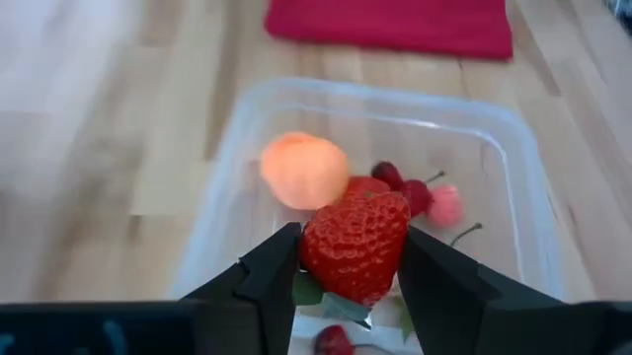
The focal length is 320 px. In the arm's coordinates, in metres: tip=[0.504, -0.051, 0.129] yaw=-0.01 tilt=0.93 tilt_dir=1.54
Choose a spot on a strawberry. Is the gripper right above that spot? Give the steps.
Strawberry: at (356, 245)
Where the gripper would land: (348, 236)
Offset right in the image ~ 0.001 m
Offset up in the image ~ -0.008 m
Image right, in the arm's axes = (cos(yaw), sin(yaw)) = (cos(-0.01), sin(-0.01)) = (1.000, -0.010)
Image up, in the arm's axes = (-sin(yaw), cos(yaw)) = (0.010, 1.000)
Move = offset right * image right + offset up * image up = 0.001 * (1.000, -0.010) + (-0.008) * (0.010, 1.000) = (0.001, -0.008) m
Goal = tip + move = (0.504, -0.051) + (0.001, -0.008) = (0.505, -0.059) m
Distance to move = sqrt(0.001**2 + (-0.008)**2) = 0.008 m
Lined up (within 0.02 m)? 0.008 < 0.02, so yes
